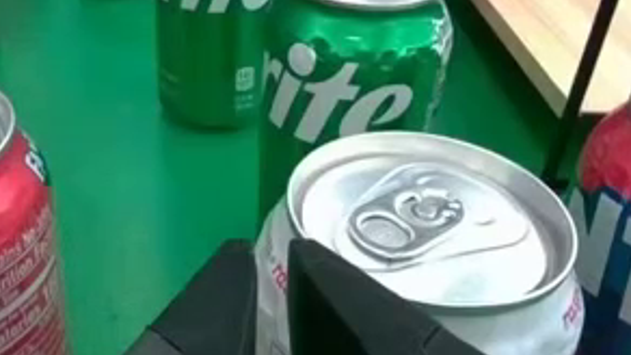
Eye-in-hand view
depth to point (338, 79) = 9.5 inches
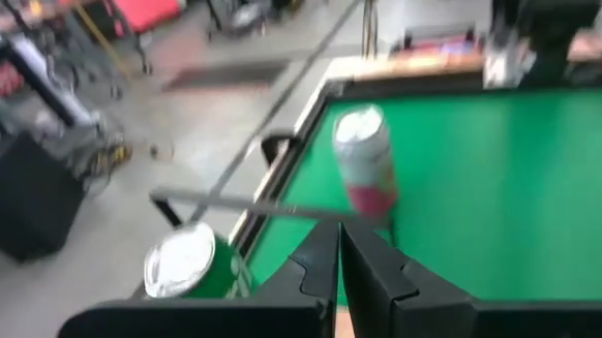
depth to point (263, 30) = 156.5 inches
